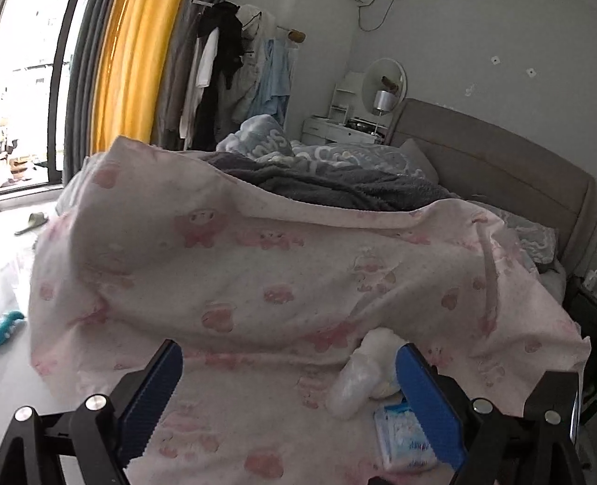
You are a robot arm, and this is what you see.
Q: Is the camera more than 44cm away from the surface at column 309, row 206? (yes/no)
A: no
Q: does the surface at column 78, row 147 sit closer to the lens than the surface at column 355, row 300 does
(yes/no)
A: no
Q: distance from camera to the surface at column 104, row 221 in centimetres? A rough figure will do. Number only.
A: 23
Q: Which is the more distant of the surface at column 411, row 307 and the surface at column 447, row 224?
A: surface at column 447, row 224
